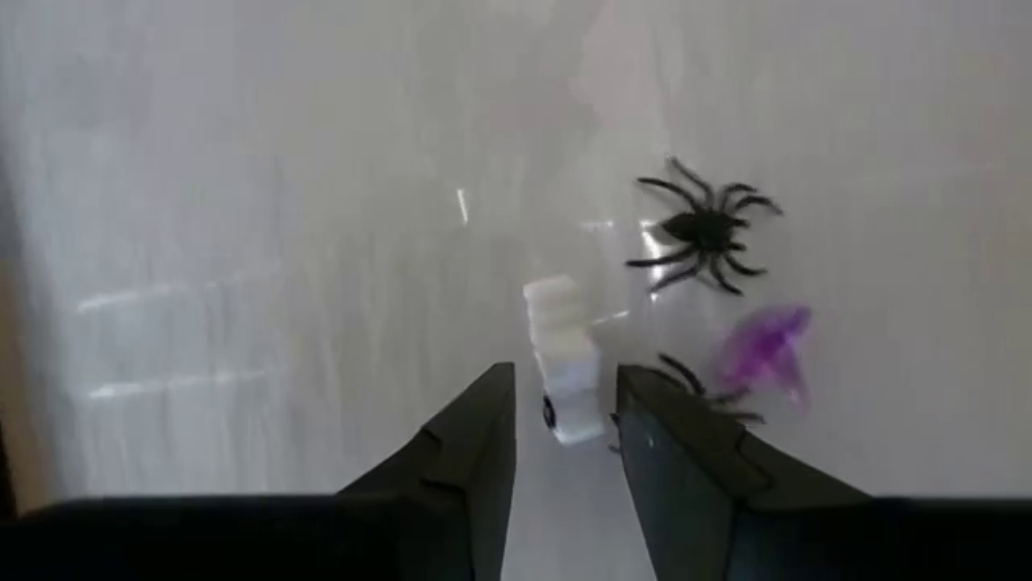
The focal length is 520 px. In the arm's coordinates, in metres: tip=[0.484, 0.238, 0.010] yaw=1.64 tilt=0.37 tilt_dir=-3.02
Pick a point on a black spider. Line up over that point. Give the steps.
Black spider: at (703, 234)
Spot straight below the gripper: (568, 384)
Gap right in the image ≈ 0.030 m
Gap up in the image ≈ 0.032 m
Image right, in the arm's axes = (cos(yaw), sin(yaw)) = (cos(1.64), sin(1.64)) = (-0.069, 0.998)
Image up, in the arm's axes = (-sin(yaw), cos(yaw)) = (-0.998, -0.069)
Move = gap right * image right + gap up * image up = 0.030 * (-0.069, 0.998) + 0.032 * (-0.998, -0.069) = (-0.034, 0.028) m
Goal = tip + move = (0.484, 0.238) + (-0.034, 0.028) = (0.450, 0.266) m
Distance to move = sqrt((-0.034)^2 + 0.028^2) = 0.044 m
Lined up before moving (within 0.02 m)? 0.044 >= 0.02, so no
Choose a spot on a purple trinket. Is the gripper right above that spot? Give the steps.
Purple trinket: at (766, 351)
Spot straight below the gripper: (568, 384)
Gap right in the image ≈ 0.045 m
Gap up in the image ≈ 0.006 m
Image right, in the arm's axes = (cos(yaw), sin(yaw)) = (cos(1.64), sin(1.64)) = (-0.069, 0.998)
Image up, in the arm's axes = (-sin(yaw), cos(yaw)) = (-0.998, -0.069)
Move = gap right * image right + gap up * image up = 0.045 * (-0.069, 0.998) + 0.006 * (-0.998, -0.069) = (-0.009, 0.044) m
Goal = tip + move = (0.484, 0.238) + (-0.009, 0.044) = (0.475, 0.282) m
Distance to move = sqrt((-0.009)^2 + 0.044^2) = 0.045 m
Lined up (within 0.02 m)? 0.045 >= 0.02, so no
